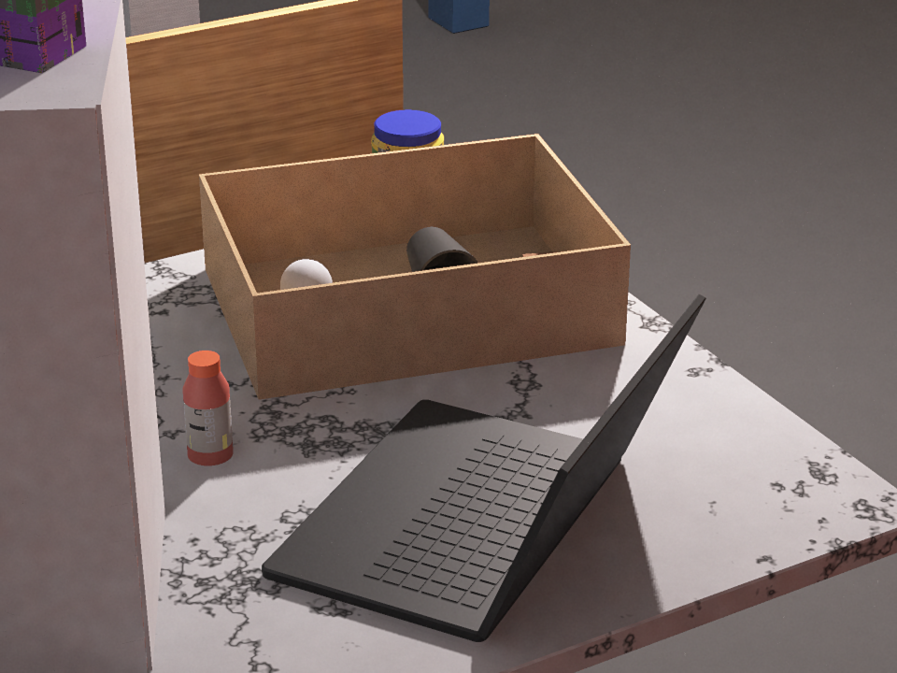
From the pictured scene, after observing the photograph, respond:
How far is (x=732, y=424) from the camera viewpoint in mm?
1991

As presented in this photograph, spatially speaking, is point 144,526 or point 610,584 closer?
point 144,526

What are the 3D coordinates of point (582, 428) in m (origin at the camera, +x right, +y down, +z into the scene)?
(0.134, 0.092, 1.985)

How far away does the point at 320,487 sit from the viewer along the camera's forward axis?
1.893 m

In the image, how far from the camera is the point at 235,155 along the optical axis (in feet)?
8.388

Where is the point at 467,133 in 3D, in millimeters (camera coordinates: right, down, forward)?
(42, -441, 4321)

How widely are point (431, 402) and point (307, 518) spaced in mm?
233

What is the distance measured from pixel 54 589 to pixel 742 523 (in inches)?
25.06

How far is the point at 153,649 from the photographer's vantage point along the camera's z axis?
65.93 inches

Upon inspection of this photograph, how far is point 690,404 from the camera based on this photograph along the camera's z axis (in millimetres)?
2026

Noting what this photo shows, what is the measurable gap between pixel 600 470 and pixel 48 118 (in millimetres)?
639

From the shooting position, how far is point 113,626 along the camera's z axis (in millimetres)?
1621

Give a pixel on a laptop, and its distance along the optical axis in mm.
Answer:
(462, 508), 1841 mm

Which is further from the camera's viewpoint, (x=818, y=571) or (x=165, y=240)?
(x=165, y=240)

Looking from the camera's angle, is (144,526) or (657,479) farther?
(657,479)

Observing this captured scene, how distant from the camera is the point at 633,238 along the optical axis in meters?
3.875

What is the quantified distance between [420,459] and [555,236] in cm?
47.4

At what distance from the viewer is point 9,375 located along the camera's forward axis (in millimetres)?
1499
